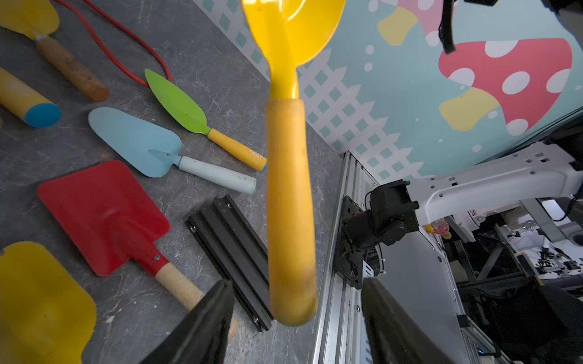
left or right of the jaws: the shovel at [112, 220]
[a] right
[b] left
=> b
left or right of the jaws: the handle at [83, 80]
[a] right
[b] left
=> b
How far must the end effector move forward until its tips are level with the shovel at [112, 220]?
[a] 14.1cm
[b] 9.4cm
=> b
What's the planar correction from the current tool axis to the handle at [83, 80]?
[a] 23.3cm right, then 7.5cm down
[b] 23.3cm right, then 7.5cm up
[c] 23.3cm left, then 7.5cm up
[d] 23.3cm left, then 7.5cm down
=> c
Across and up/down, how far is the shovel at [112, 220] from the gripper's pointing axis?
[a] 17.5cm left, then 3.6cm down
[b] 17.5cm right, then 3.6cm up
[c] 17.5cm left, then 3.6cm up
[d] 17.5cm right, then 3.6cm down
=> a
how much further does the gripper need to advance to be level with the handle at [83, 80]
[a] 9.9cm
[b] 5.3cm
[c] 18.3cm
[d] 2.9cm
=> c
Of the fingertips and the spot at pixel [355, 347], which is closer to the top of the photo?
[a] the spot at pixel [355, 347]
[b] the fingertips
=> b
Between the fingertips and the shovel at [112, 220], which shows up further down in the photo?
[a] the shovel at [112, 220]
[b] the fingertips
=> b
